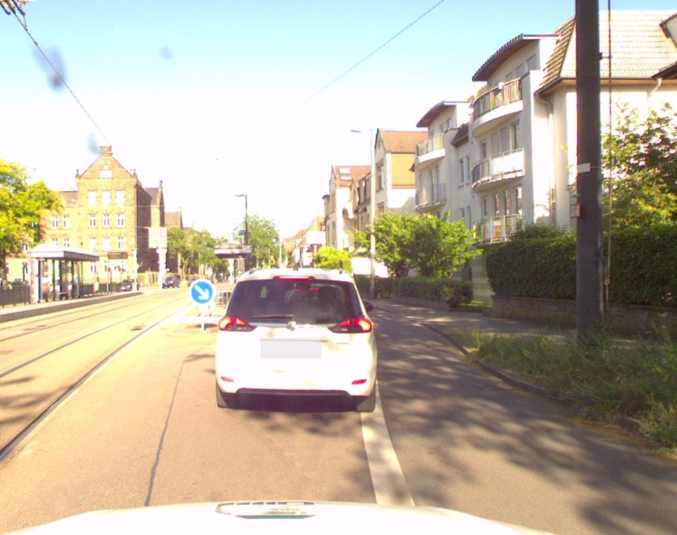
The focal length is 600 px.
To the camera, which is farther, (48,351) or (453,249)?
(453,249)

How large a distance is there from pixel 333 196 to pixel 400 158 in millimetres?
20563

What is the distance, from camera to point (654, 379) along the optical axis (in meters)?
6.47

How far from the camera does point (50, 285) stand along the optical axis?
1283 inches

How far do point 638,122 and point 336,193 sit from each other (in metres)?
44.2

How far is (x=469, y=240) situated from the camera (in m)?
29.4

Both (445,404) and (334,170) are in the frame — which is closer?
(445,404)

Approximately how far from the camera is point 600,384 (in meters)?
7.04

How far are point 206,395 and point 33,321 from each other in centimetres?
1663

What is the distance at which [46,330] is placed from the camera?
17349mm

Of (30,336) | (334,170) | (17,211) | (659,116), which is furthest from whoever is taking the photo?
(334,170)

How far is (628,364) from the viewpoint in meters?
7.24

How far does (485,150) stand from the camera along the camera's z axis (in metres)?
31.4

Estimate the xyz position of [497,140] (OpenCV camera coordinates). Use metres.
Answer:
(7.17, -5.85, 29.61)

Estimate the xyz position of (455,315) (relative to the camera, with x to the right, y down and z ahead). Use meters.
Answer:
(3.82, 1.64, 21.37)

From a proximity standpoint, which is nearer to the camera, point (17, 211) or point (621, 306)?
point (621, 306)

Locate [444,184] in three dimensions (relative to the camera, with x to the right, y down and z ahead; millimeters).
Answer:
(5909, -4794, 36718)

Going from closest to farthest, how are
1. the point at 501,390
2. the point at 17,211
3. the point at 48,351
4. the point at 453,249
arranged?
1. the point at 501,390
2. the point at 48,351
3. the point at 453,249
4. the point at 17,211

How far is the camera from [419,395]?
8037mm

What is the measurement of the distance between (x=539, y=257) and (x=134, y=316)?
1514 centimetres

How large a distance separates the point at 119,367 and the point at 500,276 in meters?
12.7

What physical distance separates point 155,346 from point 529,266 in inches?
406

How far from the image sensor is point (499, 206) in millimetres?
29315
